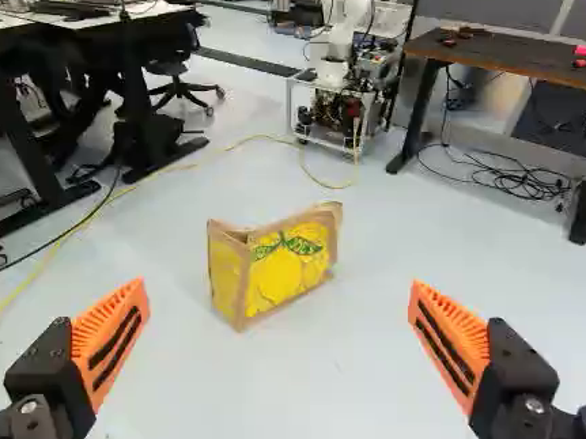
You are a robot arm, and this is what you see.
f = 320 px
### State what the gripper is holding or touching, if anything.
The gripper isn't holding or touching anything, as its orange fingers are open and empty.

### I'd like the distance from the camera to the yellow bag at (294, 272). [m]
1.14

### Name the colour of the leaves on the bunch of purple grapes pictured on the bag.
The bag pictures yellow fruit rather than purple grapes, and the leaves are green.

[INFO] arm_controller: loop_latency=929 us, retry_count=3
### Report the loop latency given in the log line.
The loop latency in the log line is 929 us.

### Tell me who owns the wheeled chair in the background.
I can't tell who owns the chair from this photo.

